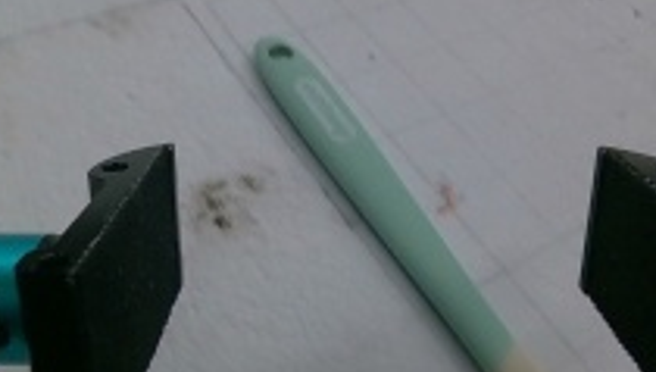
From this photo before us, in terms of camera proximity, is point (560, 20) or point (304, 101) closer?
point (304, 101)

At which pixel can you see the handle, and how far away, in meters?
[392, 207], 0.162 meters

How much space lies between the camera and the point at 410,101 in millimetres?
194

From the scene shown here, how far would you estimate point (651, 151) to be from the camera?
0.20 metres

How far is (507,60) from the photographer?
0.21 m

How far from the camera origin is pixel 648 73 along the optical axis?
218 millimetres

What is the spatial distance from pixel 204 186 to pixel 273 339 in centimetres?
4.3

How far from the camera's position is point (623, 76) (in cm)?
21.5

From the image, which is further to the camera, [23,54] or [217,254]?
[23,54]

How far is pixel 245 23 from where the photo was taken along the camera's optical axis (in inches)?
8.08

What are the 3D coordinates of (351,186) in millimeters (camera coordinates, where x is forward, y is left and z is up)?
(166, -6, 0)

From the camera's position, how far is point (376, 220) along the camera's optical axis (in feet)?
0.53

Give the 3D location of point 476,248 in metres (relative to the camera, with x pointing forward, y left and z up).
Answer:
(0.165, -0.036, -0.015)

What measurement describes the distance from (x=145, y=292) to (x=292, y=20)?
13.7 cm

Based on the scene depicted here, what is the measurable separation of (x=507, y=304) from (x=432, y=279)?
0.064 feet

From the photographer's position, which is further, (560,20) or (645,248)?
(560,20)

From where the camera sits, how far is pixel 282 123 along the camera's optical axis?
182 mm

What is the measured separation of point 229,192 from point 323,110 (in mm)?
33
